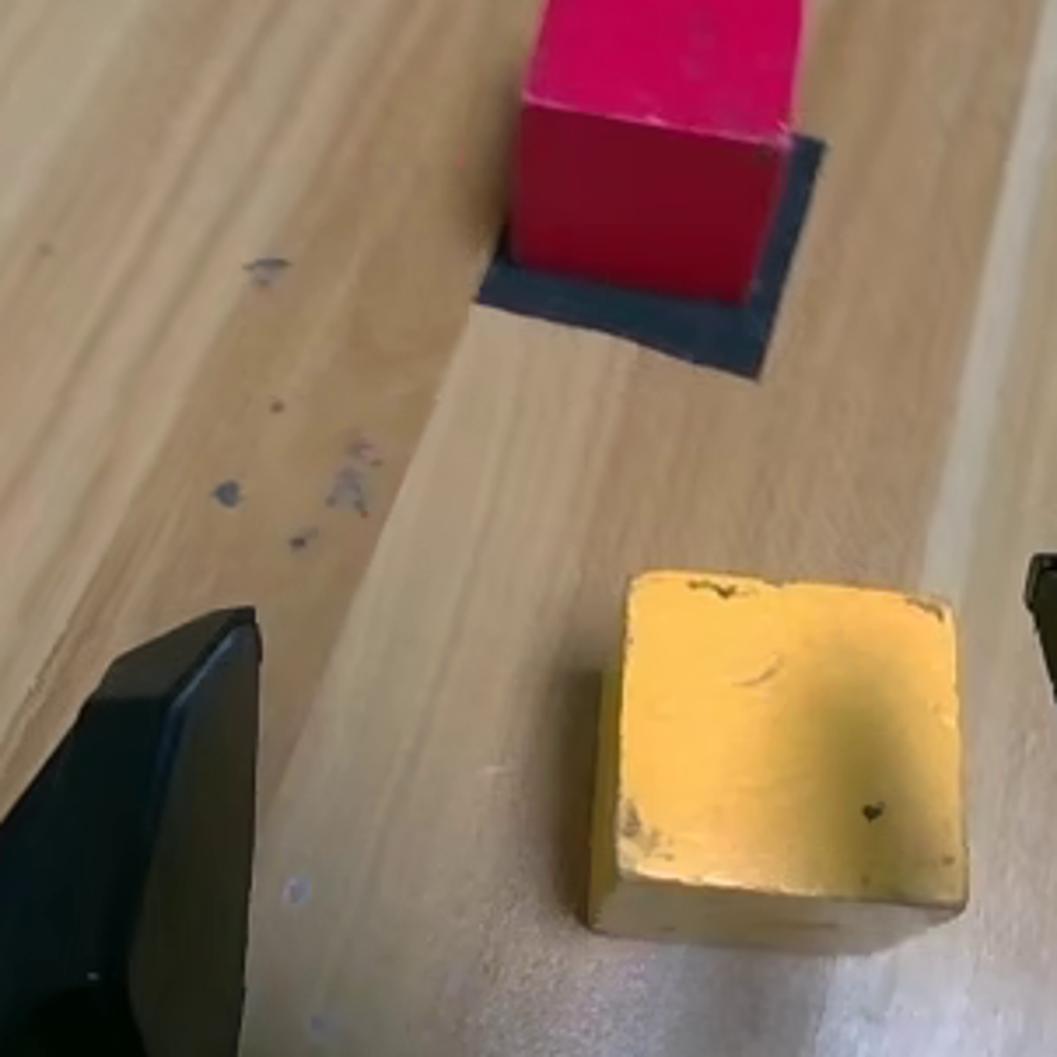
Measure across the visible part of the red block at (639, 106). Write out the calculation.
Physical size: about 3.8 cm
Edges: (527, 87), (789, 133)
Apparent size = sqrt((789 - 527)^2 + (133 - 87)^2) = 266 px
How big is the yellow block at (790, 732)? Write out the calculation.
Physical size: about 4.6 cm
Edges: (774, 948), (802, 585)
Apparent size = sqrt((802 - 774)^2 + (948 - 585)^2) = 364 px
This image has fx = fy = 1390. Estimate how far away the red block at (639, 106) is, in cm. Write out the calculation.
Distance from the camera = focal length * physical size / apparent size = 1390 * 3.8 / 266 = 19.9 cm
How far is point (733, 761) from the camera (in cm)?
15.8
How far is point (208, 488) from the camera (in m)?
0.215
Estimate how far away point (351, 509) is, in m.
0.214
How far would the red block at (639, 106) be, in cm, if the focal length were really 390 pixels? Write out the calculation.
Distance from the camera = focal length * physical size / apparent size = 390 * 3.8 / 266 = 5.6 cm
